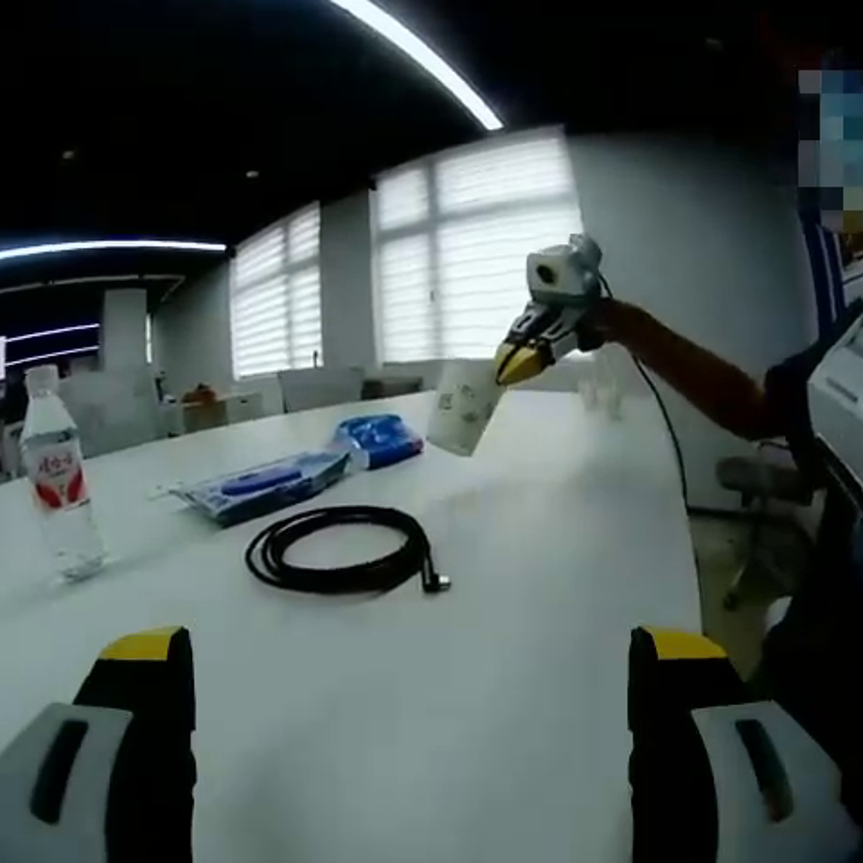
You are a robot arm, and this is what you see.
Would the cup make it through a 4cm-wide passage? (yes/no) No
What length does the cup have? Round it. Roughly 9cm
